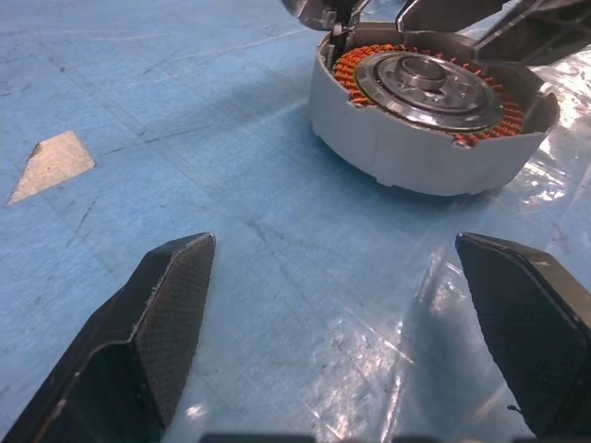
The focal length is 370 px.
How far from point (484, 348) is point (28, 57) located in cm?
22.5

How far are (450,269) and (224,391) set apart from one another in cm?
8.2

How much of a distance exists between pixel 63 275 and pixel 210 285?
4.1 cm

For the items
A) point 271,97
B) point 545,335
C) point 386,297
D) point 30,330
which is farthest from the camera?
point 271,97

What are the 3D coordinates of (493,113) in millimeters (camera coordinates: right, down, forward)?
(74, -41, 136)

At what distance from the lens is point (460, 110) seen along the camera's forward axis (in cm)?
13.3

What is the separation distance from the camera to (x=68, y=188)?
0.400 ft

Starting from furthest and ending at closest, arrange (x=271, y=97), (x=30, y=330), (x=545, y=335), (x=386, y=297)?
(x=271, y=97) → (x=386, y=297) → (x=30, y=330) → (x=545, y=335)

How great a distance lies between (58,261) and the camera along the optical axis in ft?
0.34

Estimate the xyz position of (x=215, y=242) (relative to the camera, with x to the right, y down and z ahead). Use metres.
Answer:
(-0.024, 0.006, 0.110)

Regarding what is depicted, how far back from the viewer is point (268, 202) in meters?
0.13

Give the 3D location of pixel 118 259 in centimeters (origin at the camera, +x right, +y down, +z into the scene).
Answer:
(-5.3, 1.1, 10.7)

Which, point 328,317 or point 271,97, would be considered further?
point 271,97

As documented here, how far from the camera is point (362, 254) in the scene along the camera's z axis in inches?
4.86

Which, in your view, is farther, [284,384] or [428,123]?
[428,123]

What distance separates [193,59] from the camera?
18.8 cm

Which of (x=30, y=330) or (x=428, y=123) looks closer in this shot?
(x=30, y=330)

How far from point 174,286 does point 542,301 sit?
7.1 cm

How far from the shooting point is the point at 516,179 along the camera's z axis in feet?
0.52

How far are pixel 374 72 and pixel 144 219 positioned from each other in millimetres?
103

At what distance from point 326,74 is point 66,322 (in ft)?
0.36

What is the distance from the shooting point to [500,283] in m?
0.08

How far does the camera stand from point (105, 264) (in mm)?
106
